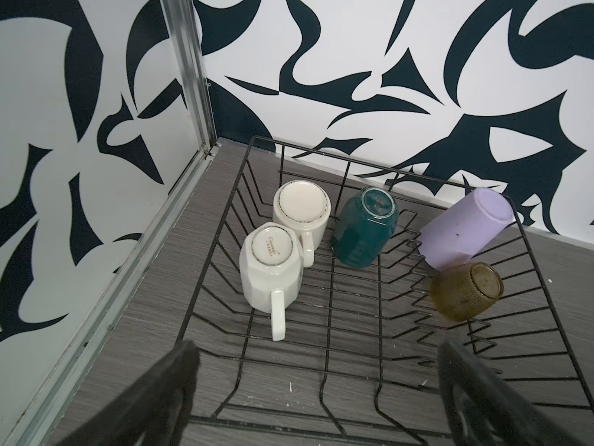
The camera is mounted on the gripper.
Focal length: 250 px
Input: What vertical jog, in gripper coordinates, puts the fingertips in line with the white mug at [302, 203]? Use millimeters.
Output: down: 53 mm
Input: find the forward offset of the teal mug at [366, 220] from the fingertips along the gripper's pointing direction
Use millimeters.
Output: 219 mm
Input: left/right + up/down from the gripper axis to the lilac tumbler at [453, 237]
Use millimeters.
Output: right: 213 mm, down: 112 mm
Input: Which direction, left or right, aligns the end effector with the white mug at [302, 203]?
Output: left
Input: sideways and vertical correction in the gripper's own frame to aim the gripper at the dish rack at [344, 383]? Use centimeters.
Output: right: 4.2 cm, down: 24.7 cm
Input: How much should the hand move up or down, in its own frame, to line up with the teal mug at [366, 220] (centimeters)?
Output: down: 6.2 cm
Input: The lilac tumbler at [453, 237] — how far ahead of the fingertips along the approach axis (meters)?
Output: 0.260 m
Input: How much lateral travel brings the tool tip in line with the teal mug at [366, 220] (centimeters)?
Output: right: 6.9 cm
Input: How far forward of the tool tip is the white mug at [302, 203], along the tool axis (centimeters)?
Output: 24.8 cm
